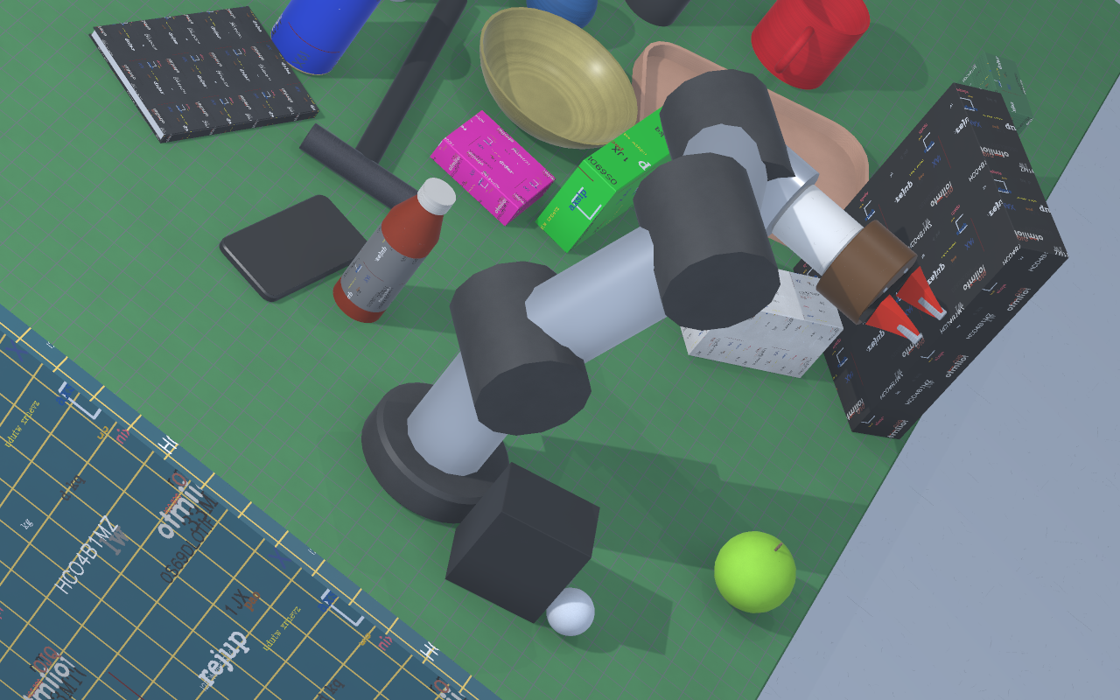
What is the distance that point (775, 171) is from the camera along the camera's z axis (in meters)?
3.17

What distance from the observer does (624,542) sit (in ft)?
10.68

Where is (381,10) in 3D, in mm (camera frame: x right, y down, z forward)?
(-166, -318, 3554)

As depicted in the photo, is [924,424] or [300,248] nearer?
[300,248]

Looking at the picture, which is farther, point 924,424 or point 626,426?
point 924,424

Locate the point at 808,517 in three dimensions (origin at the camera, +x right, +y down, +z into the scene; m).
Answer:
(0.222, 0.150, 3.405)

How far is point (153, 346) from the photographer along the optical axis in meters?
3.11

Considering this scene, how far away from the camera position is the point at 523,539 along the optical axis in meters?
3.07

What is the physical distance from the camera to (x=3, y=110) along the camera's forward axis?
319.4 cm

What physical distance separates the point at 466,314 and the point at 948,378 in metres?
0.60

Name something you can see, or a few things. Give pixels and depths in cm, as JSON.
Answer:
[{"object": "phone", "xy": [293, 248], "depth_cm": 326.2}, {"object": "block", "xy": [522, 542], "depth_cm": 307.3}]

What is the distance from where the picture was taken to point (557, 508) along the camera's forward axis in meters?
3.09

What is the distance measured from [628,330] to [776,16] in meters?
0.84

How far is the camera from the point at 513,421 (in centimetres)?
307.6

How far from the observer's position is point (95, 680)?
261.6 centimetres

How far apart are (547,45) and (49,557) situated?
1176 millimetres

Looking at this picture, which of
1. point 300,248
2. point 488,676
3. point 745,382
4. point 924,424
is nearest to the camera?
point 488,676

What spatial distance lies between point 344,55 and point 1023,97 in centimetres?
67.9
